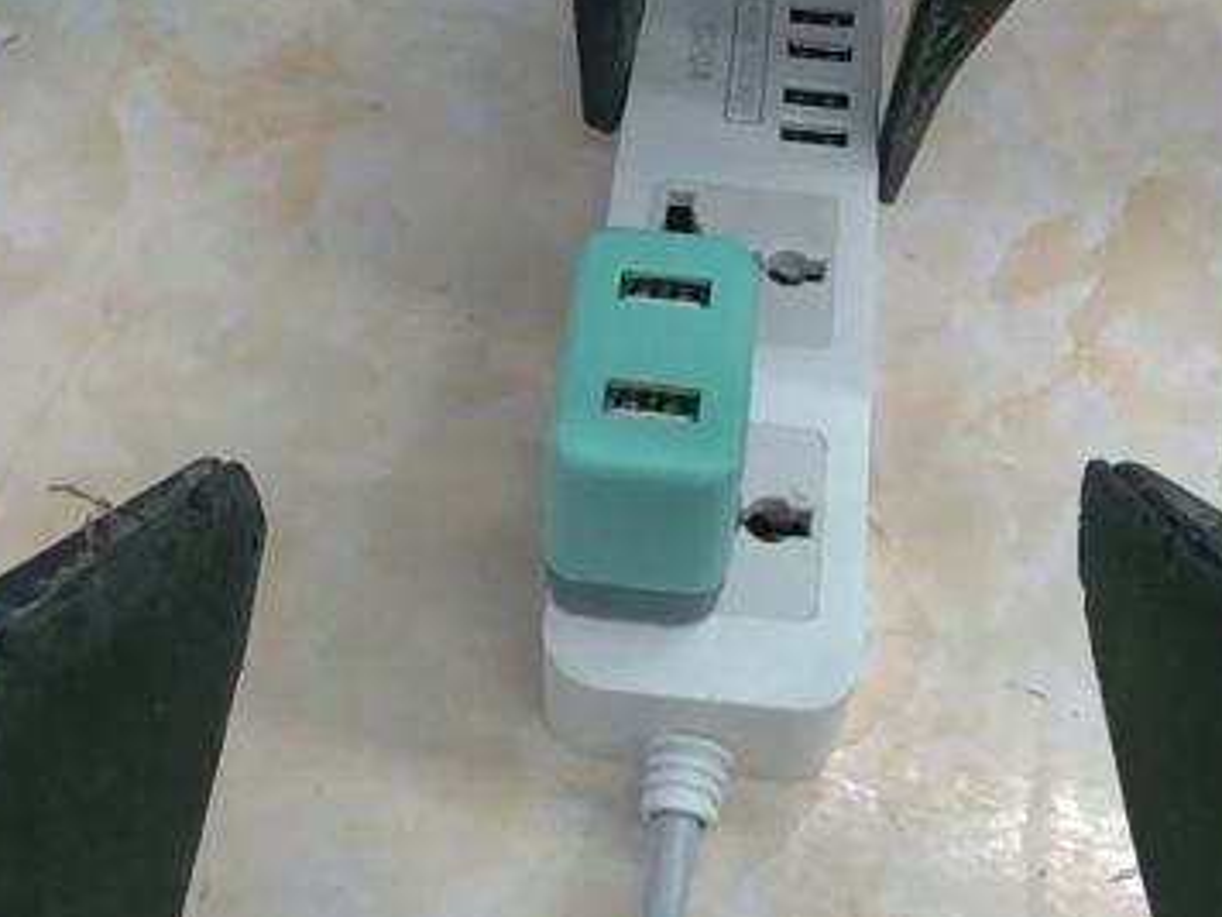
> Please say whether the teal plug is too wide for gripper fingers that open to 2 inches.
(A) No
(B) Yes
(A)
> Relative to the white power strip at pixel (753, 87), is the teal plug up or down in the image?
(A) down
(B) up
(A)
